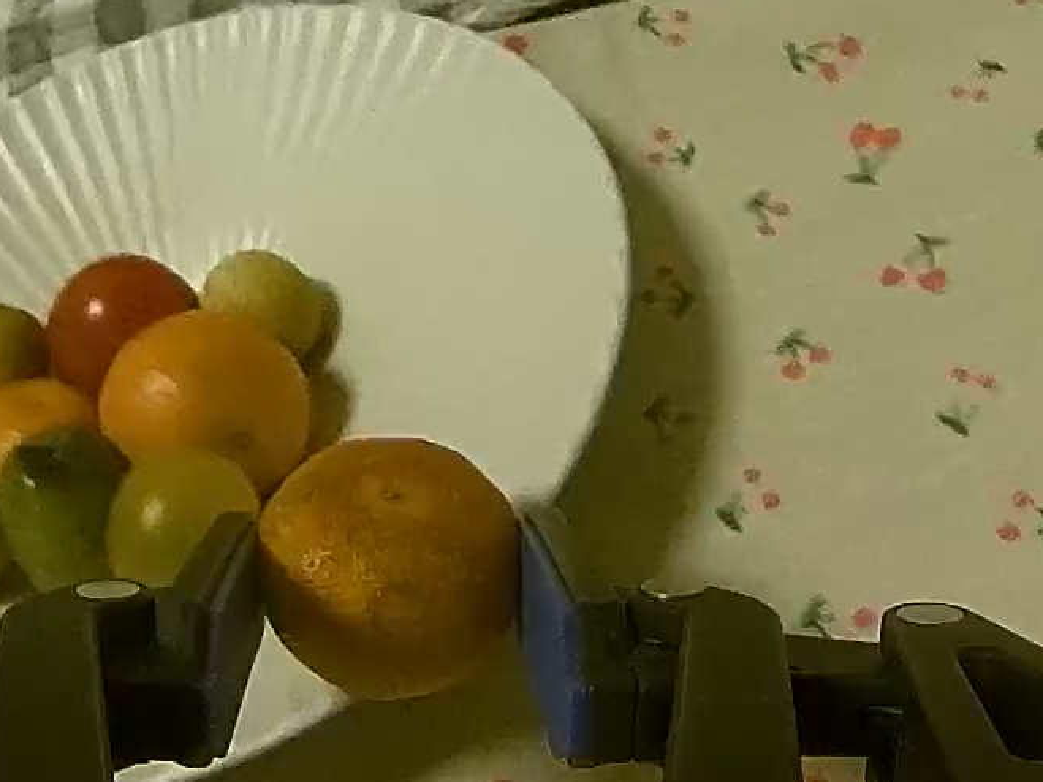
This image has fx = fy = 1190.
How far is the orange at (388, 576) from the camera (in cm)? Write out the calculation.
True span ≈ 2.9 cm
Opposite edges: (388, 439), (388, 700)
Span in the image = 700 − 439 = 261 px
Depth = focal length × true span ÷ span in the image = 1190 × 2.9 ÷ 261 = 13.2 cm
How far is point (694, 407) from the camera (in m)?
0.23
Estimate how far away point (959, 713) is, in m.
0.07
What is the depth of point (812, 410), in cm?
22.0
